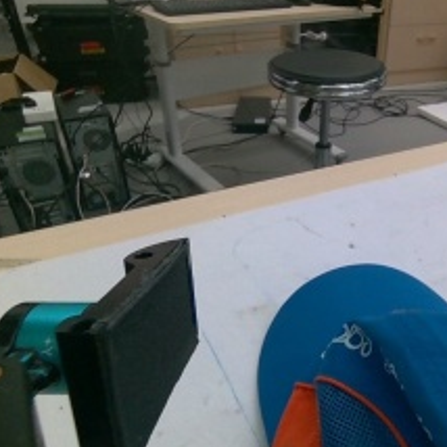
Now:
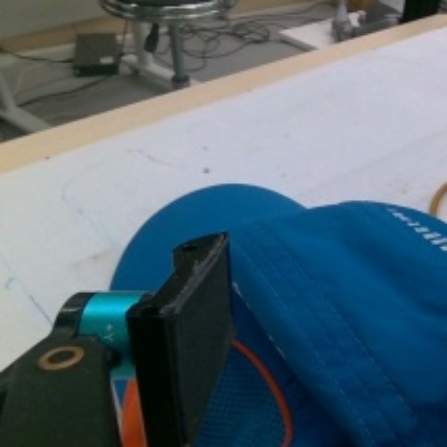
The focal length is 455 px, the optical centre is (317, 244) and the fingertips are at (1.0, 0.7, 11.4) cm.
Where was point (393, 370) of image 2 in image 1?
out of view
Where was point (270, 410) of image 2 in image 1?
out of view
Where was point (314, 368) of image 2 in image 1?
out of view
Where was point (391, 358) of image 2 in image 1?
out of view
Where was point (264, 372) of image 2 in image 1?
[403, 445]
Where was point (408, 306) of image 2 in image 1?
out of view
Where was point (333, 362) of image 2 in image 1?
out of view
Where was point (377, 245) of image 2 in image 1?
out of view
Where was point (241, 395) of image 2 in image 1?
out of view
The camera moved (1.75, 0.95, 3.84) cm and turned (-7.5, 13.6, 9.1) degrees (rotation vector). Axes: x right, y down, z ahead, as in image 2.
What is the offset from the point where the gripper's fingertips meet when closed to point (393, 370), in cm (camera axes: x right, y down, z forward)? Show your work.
Match in image 1: out of view, so can't triangulate
Depth ≈ 11.4 cm
Right of the camera = (x - centre x) * depth / focal length = (393 - 317) * 11.4 / 455 = 1.9 cm
Down from the camera = (y - centre y) * depth / focal length = (370 - 244) * 11.4 / 455 = 3.2 cm
Offset = (right, down, depth) - fingertips = (1.9, 3.2, 11.4) - (1.0, 0.7, 11.4) = (0.9, 2.5, 0.0) cm
Would closing now pinch that exact spot? no
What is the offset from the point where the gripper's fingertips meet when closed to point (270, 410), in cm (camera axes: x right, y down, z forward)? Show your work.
Match in image 1: out of view, so can't triangulate
Depth ≈ 13.7 cm
Right of the camera = (x - centre x) * depth / focal length = (270 - 317) * 13.7 / 455 = -1.4 cm
Down from the camera = (y - centre y) * depth / focal length = (410 - 244) * 13.7 / 455 = 5.0 cm
Offset = (right, down, depth) - fingertips = (-1.4, 5.0, 13.7) - (1.0, 0.7, 11.4) = (-2.4, 4.3, 2.3) cm
Would closing now pinch that exact spot? no
